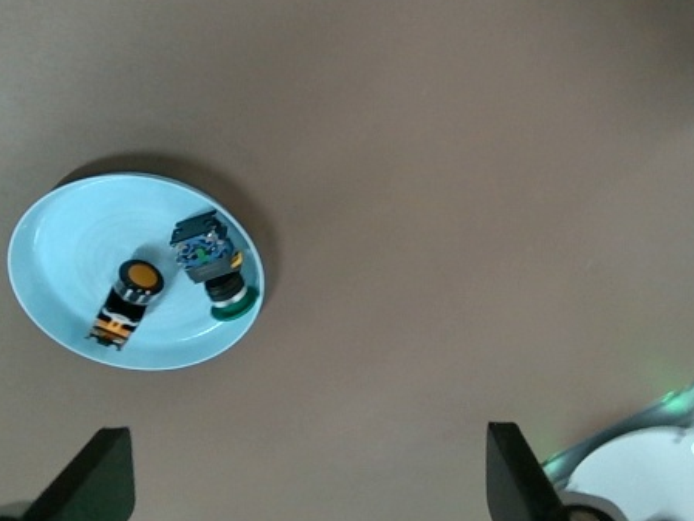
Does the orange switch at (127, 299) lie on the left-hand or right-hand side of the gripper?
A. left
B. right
A.
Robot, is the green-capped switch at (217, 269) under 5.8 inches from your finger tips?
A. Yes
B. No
B.
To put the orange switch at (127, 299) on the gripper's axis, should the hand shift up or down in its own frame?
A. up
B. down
B.
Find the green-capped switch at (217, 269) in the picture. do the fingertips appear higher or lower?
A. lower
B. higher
A.
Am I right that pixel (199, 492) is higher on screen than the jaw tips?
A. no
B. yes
A.
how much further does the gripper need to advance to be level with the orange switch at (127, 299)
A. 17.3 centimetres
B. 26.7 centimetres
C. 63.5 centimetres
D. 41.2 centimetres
B.
